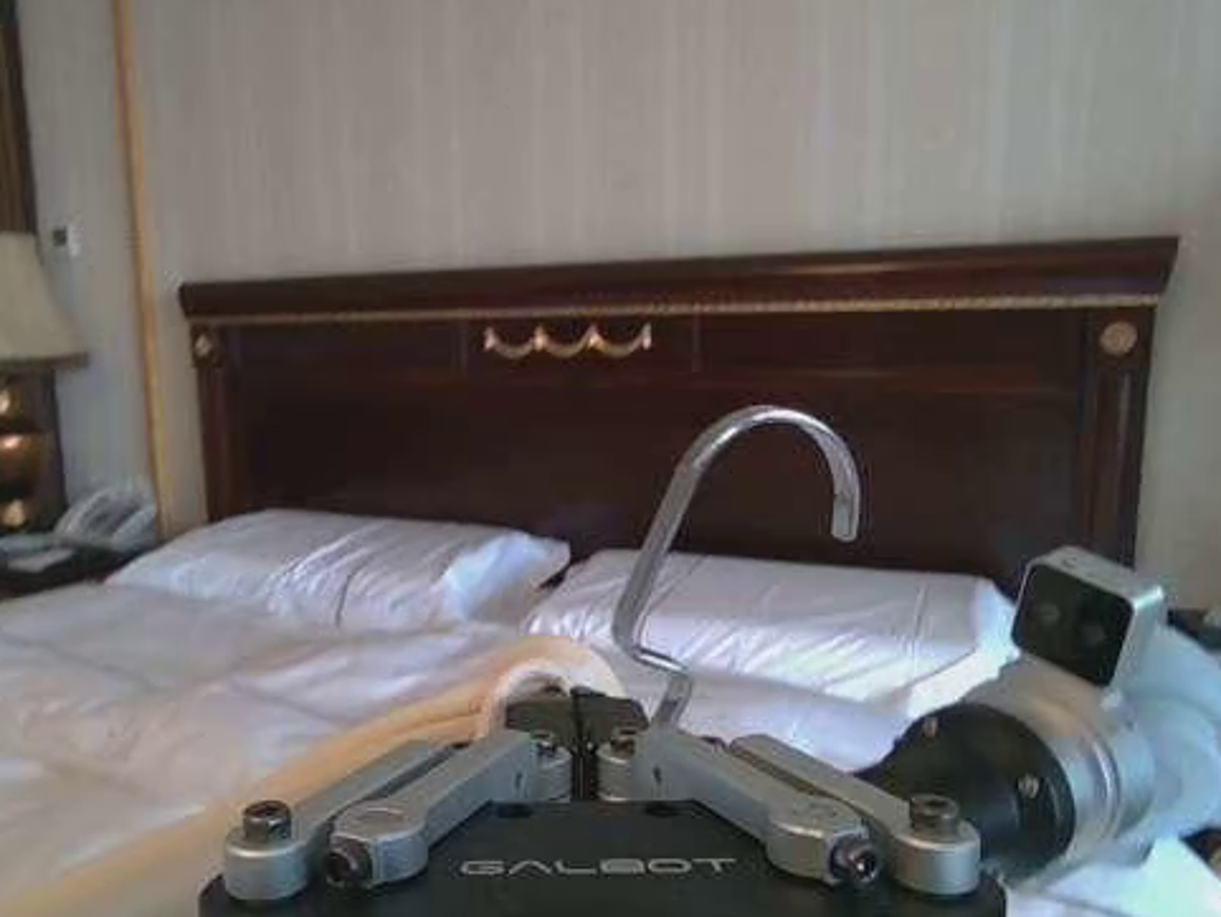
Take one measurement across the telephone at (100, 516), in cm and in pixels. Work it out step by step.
True size ≈ 21.0 cm
Opposite edges: (64, 516), (155, 516)
Size in pixels = 155 − 64 = 91 px
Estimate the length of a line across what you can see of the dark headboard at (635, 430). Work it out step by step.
True size ≈ 188.8 cm
Opposite edges: (203, 450), (1144, 408)
Size in pixels = √((1144 − 203)² + (450 − 408)²) = 942 px
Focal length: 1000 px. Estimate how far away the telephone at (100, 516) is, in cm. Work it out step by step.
Depth = focal length × true size / size in pixels = 1000 × 21.0 / 91 = 230.8 cm
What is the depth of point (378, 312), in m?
2.081
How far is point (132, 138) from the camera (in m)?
2.391
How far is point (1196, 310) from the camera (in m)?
1.474
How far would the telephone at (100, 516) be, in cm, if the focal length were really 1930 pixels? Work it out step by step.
Depth = focal length × true size / size in pixels = 1930 × 21.0 / 91 = 445.4 cm
